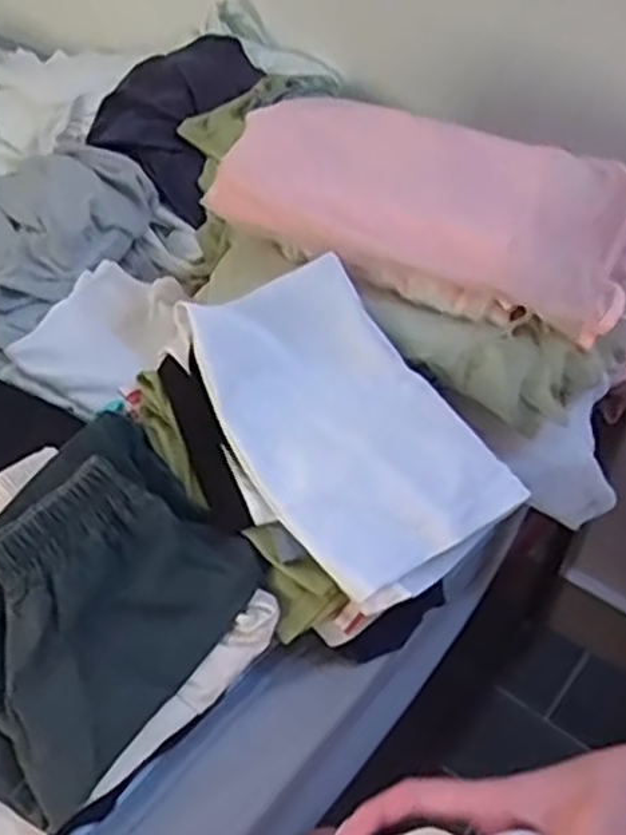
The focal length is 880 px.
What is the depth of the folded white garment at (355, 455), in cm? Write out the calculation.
Edge pixels: (188, 303), (426, 590)
True size ≈ 25.4 cm
Apparent size = √((426 - 188)² + (590 - 303)²) = 373 px
Distance = focal length × true size / apparent size = 880 × 25.4 / 373 = 59.9 cm
